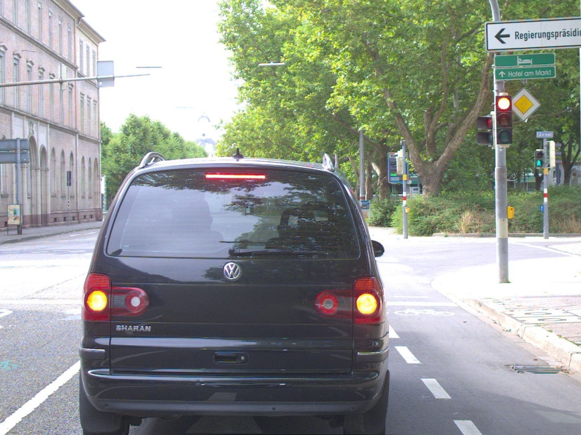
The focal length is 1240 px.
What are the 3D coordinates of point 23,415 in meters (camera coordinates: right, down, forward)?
(-1.82, 1.35, 8.48)

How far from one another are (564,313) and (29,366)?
6984 millimetres

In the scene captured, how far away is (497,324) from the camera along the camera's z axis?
15.1 meters

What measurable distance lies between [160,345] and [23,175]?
55.8 m

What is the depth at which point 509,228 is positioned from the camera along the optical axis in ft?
140

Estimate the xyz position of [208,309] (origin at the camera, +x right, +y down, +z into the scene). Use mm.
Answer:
(-425, 479, 6496)

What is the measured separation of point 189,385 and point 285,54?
196 ft

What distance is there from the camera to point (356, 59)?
146ft

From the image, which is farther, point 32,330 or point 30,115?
point 30,115

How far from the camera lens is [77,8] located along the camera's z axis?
76.6 m

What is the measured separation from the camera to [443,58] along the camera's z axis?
41.6 m

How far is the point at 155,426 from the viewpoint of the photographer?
21.8 feet

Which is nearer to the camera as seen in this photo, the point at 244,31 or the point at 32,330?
the point at 32,330

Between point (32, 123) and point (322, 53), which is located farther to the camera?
point (32, 123)

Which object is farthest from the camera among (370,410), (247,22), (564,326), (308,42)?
(247,22)

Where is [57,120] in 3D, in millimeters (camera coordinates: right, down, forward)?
(-13023, -5382, 69549)

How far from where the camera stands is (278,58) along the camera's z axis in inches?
2602

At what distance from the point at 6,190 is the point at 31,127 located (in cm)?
635

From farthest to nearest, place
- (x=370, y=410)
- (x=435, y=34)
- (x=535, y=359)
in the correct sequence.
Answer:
(x=435, y=34) → (x=535, y=359) → (x=370, y=410)

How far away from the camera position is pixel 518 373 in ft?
36.3

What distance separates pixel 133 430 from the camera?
7.19 m

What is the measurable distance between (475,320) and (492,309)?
117 cm

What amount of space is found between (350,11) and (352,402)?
122ft
